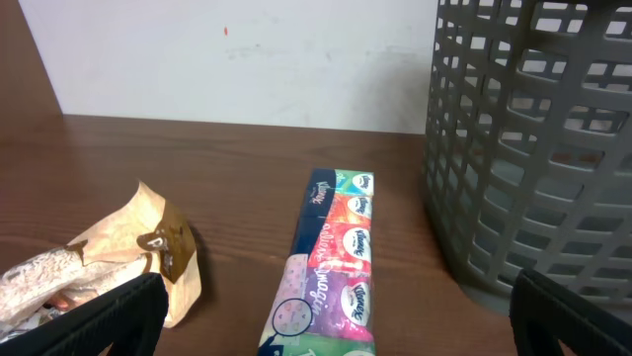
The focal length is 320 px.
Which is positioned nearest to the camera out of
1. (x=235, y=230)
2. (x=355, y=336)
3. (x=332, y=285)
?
(x=355, y=336)

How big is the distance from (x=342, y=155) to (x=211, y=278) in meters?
0.299

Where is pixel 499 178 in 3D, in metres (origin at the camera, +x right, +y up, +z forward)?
(0.128, 0.000, 0.226)

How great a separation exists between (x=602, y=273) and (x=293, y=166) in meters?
0.375

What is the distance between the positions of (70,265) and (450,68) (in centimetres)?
36.4

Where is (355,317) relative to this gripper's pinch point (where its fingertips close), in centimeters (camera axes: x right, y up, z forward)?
(2.5, -5.8, 11.4)

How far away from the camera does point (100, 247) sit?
0.285 metres

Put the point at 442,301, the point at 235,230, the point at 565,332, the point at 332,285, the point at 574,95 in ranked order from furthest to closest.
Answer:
the point at 235,230, the point at 442,301, the point at 332,285, the point at 574,95, the point at 565,332

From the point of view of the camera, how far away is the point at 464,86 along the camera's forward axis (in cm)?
26.4

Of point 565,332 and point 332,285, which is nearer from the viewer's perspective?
point 565,332

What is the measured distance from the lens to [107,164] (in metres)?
0.485

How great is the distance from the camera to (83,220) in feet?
1.229

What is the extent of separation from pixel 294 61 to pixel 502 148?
0.429 m

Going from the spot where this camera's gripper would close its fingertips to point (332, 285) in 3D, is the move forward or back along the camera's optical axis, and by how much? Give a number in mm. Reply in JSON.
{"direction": "forward", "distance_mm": 133}

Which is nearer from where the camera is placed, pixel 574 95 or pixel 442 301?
pixel 574 95

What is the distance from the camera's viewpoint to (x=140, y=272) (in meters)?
0.272

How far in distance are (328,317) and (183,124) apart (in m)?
0.539

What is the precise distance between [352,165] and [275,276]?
244 millimetres

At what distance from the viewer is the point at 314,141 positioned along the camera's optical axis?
57.6 cm

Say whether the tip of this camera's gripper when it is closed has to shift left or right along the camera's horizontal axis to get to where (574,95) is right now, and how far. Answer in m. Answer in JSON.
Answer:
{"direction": "right", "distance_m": 0.133}

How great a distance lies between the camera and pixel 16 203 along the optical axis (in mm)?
396

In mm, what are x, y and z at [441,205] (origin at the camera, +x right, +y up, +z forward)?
(131, -29, 341)

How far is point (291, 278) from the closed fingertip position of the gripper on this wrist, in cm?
14.5

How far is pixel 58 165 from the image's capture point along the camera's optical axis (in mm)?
480

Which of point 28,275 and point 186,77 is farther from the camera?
point 186,77

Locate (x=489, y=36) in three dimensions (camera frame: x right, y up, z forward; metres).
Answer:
(0.116, 0.096, 0.215)

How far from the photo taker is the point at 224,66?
1.904 ft
